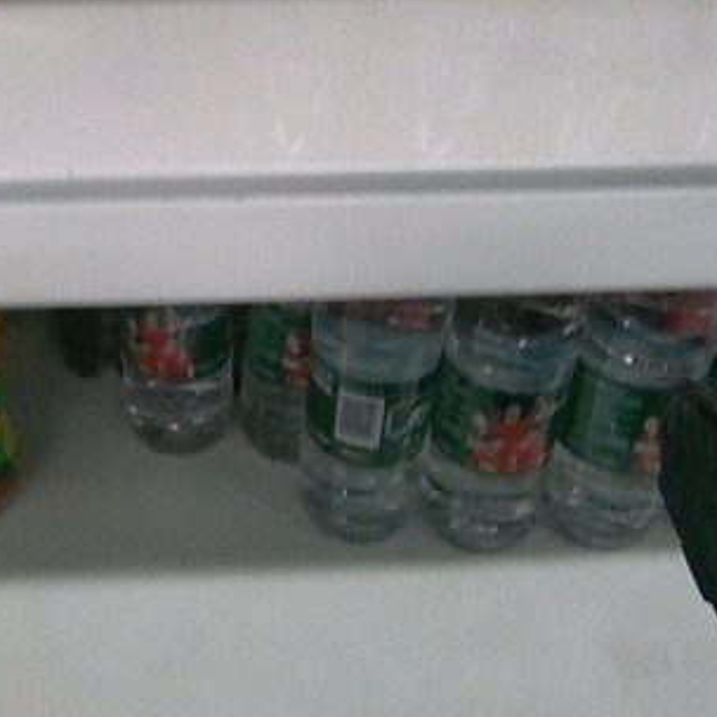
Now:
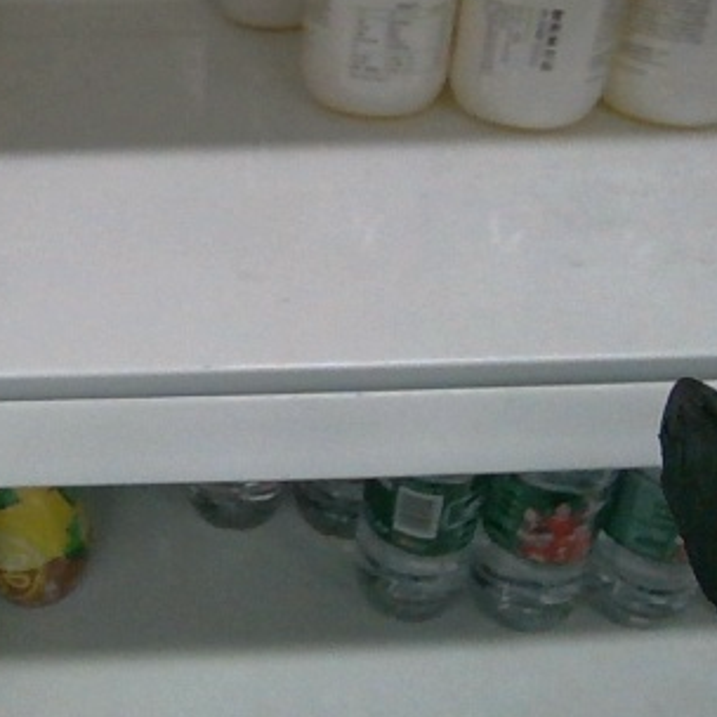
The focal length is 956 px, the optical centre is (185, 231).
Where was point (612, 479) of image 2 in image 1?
[566, 378]
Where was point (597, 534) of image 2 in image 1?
[553, 444]
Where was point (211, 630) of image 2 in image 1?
[147, 554]
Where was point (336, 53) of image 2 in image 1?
out of view
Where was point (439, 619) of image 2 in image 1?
[390, 541]
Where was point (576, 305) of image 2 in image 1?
[497, 123]
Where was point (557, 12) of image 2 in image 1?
out of view
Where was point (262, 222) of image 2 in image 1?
[164, 59]
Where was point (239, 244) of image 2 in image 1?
[134, 76]
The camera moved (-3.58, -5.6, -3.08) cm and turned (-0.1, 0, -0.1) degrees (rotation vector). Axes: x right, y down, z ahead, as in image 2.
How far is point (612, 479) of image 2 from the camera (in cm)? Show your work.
Match in image 1: (566, 378)
Lens distortion: small
With the camera's turn undone = (566, 378) rotated by (0.1, 0, 0.1) degrees = (566, 377)
Disparity in y = 377 - 479 = -102 px
Pixels from centre = 377 - 231 = 146 px
Depth = (focal length × move down - pixels from centre × move ahead) / disparity = (956 × (-5.6) - 146 × (-3.08)) / (-102) = (-5353.6 - (-449.68)) / (-102) = -4903.92 / (-102) = 48.1 cm
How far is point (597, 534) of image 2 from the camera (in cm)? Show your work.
Match in image 1: (553, 444)
Lens distortion: small
With the camera's turn undone = (553, 444) rotated by (0.1, 0, 0.1) degrees = (552, 443)
Disparity in y = 443 - 534 = -91 px
Pixels from centre = 443 - 231 = 212 px
Depth = (focal length × move down - pixels from centre × move ahead) / disparity = (956 × (-5.6) - 212 × (-3.08)) / (-91) = (-5353.6 - (-652.96)) / (-91) = -4700.64 / (-91) = 51.7 cm
